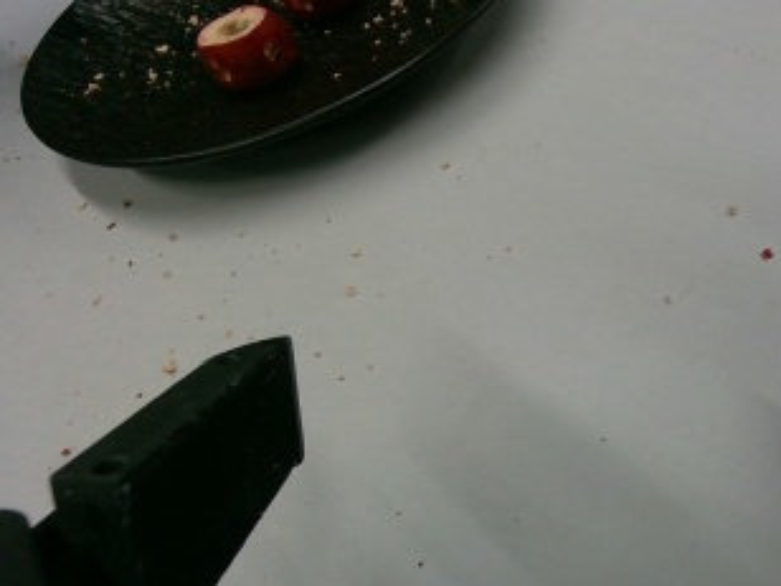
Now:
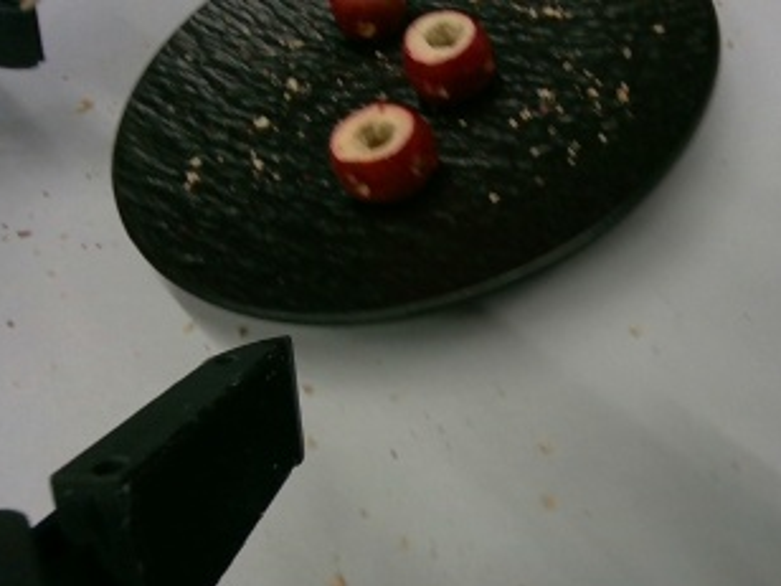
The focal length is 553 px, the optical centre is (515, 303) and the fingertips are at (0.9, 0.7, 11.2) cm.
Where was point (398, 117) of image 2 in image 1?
[255, 13]
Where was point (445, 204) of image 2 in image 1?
[298, 86]
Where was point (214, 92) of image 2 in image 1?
[125, 29]
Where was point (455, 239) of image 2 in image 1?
[299, 106]
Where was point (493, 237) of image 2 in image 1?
[329, 99]
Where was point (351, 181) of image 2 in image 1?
[215, 67]
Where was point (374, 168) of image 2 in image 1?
[229, 51]
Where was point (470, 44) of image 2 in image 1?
out of view
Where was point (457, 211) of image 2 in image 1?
[306, 89]
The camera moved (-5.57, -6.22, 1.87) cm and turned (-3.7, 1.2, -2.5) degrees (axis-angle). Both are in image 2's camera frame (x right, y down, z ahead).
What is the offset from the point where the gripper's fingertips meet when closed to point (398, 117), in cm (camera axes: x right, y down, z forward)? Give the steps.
In image 1: (255, 13)
Lens distortion: small
Without the rotation = (255, 13) rotated by (3.7, -1.2, 2.5) degrees = (245, -50)
Shift in y = -50 − 117 = -167 px
Pixels from centre = -50 − 303 = -353 px
Depth = (focal length × move down − pixels from centre × move ahead) ÷ shift = (553 × (-6.22) − (-353) × 1.87) ÷ (-167) = (-3439.66 − (-660.11)) ÷ (-167) = -2779.55 ÷ (-167) = 16.6 cm
Right of the camera = (x − centre x) × depth ÷ focal length = (398 − 515) × 16.6 ÷ 553 = -3.5 cm
Down from the camera = (y − centre y) × depth ÷ focal length = (117 − 303) × 16.6 ÷ 553 = -5.6 cm
Offset = (right, down, depth) − fingertips = (-3.5, -5.6, 16.6) − (0.9, 0.7, 11.2) = (-4.4, -6.3, 5.4) cm
If I closed now, would that point be between the fingertips? no
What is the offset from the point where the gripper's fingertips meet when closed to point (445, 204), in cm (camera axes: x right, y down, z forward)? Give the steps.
In image 1: (298, 86)
Lens distortion: small
Without the rotation = (298, 86) rotated by (3.7, -1.2, 2.5) degrees = (289, 32)
Shift in y = 32 − 204 = -172 px
Pixels from centre = 32 − 303 = -271 px
Depth = (focal length × move down − pixels from centre × move ahead) ÷ shift = (553 × (-6.22) − (-271) × 1.87) ÷ (-172) = (-3439.66 − (-506.77)) ÷ (-172) = -2932.89 ÷ (-172) = 17.1 cm
Right of the camera = (x − centre x) × depth ÷ focal length = (445 − 515) × 17.1 ÷ 553 = -2.2 cm
Down from the camera = (y − centre y) × depth ÷ focal length = (204 − 303) × 17.1 ÷ 553 = -3.1 cm
Offset = (right, down, depth) − fingertips = (-2.2, -3.1, 17.1) − (0.9, 0.7, 11.2) = (-3.1, -3.8, 5.9) cm
If I closed now, would that point be between the fingertips? no
